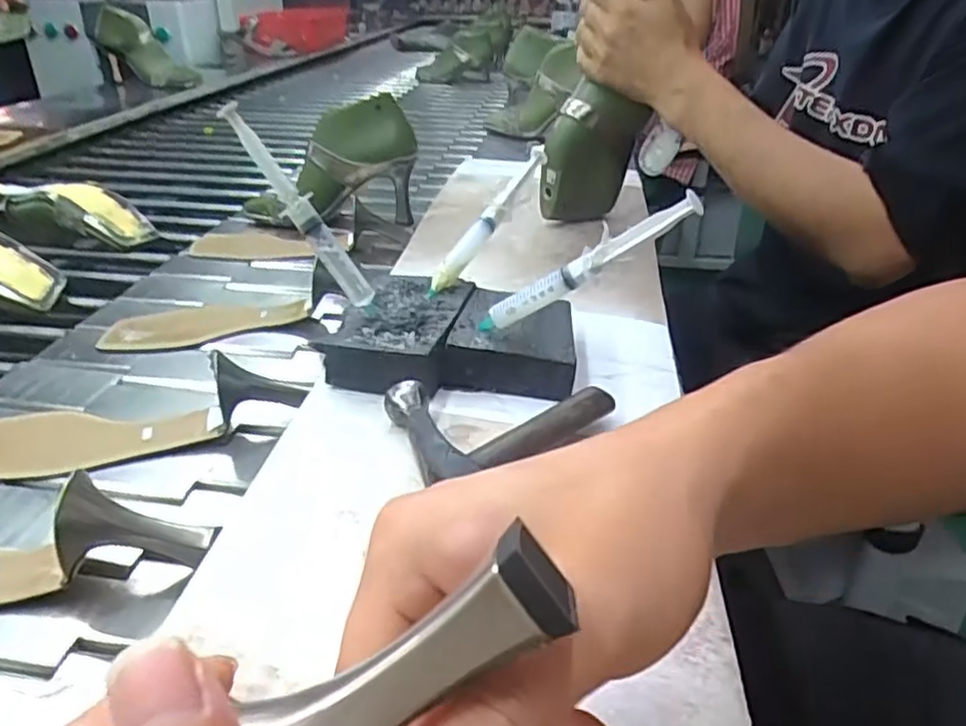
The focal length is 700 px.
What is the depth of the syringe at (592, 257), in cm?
43.7
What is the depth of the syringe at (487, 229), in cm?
56.8
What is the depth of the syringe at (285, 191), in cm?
47.7
